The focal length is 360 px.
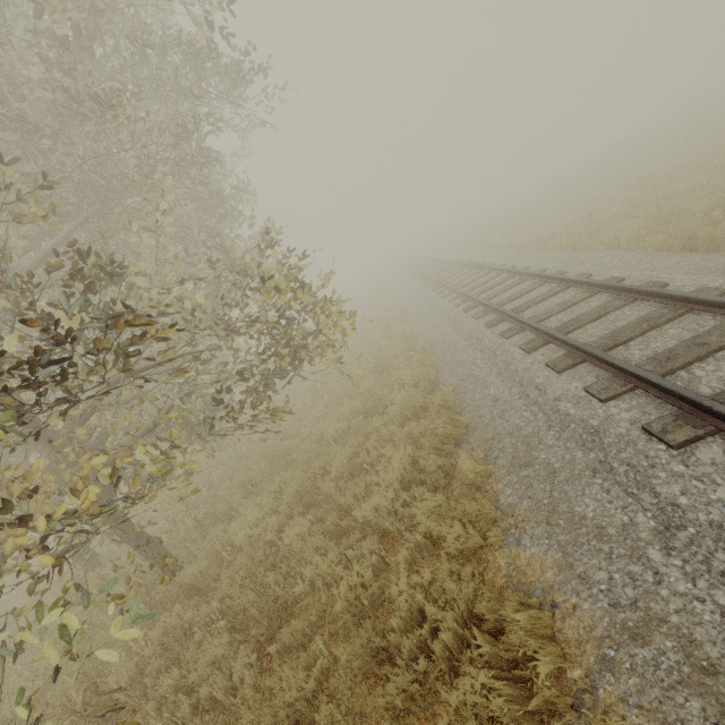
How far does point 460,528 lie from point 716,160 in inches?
610

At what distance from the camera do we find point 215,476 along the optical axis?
9828 mm

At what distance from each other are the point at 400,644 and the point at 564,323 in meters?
5.75

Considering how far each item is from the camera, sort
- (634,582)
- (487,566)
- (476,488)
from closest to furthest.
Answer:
(634,582) < (487,566) < (476,488)

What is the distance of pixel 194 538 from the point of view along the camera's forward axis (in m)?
8.02

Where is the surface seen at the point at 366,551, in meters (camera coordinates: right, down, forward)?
(0.05, 2.41, 4.64)

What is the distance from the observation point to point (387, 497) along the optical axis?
521cm

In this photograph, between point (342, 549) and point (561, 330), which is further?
point (561, 330)

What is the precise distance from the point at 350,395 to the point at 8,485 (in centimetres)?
817

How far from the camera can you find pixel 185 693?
469cm

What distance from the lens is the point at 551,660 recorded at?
2.76 metres

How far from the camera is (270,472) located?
8.52m

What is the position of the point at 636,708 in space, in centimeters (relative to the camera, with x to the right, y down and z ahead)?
(171, 216, 226)

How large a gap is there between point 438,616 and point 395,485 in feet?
7.42

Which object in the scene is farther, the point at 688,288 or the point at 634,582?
the point at 688,288

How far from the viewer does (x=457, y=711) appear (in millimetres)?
2904

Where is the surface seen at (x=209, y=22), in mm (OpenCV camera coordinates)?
(-2628, -5829, 6207)

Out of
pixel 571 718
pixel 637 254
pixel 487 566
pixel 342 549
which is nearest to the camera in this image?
pixel 571 718

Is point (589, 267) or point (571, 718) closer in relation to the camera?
point (571, 718)

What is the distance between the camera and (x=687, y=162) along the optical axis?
14.0 m

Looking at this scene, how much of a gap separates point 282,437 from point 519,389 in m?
7.21

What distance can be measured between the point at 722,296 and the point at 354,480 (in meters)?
6.13

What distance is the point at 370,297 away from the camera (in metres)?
27.6
